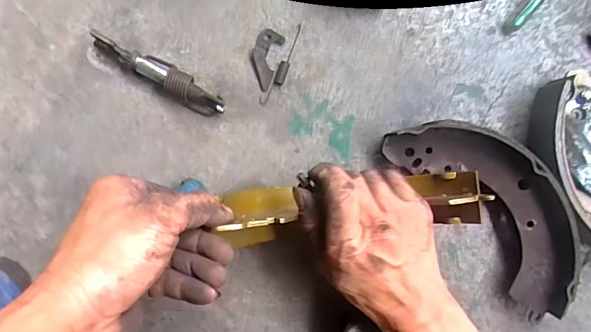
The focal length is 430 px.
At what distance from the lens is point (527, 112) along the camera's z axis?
391 millimetres

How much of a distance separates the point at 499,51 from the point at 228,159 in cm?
26.3

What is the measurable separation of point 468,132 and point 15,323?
0.337 m

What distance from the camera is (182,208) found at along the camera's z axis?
252mm

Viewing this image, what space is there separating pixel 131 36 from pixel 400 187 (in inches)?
10.63

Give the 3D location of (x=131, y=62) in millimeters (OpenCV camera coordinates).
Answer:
(-141, -89, 372)

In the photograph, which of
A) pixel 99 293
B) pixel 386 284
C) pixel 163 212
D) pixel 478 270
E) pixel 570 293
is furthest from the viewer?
pixel 478 270

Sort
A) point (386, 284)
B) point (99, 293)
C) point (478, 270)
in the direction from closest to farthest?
point (99, 293) < point (386, 284) < point (478, 270)

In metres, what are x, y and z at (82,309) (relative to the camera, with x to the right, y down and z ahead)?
(-0.105, 0.070, 0.213)

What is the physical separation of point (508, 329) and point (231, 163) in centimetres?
30.0

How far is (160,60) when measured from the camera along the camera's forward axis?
387 millimetres

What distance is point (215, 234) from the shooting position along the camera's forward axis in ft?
0.925

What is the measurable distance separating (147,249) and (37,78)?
0.253 m

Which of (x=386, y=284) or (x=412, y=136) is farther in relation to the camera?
(x=412, y=136)

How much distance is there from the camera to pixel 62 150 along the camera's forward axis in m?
0.393

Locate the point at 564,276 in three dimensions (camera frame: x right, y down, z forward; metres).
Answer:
(0.227, 0.094, 0.366)

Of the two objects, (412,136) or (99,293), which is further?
(412,136)

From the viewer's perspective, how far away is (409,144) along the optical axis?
372mm

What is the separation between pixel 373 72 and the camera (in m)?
0.390

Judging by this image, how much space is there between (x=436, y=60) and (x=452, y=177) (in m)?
0.111

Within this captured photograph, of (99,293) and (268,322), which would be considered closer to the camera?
(99,293)

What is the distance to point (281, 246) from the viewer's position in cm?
39.6

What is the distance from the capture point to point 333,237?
0.290m
